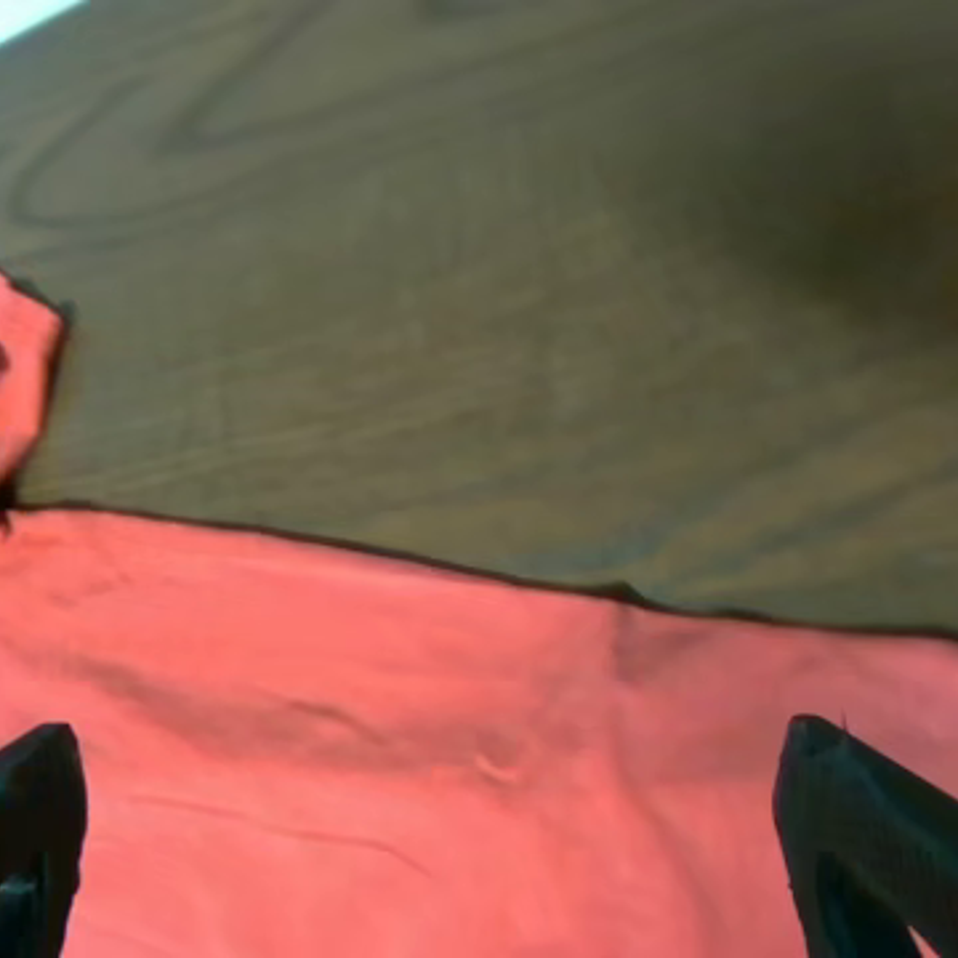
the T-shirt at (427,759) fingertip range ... 22.3cm
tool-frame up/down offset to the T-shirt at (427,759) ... down: 14.9cm
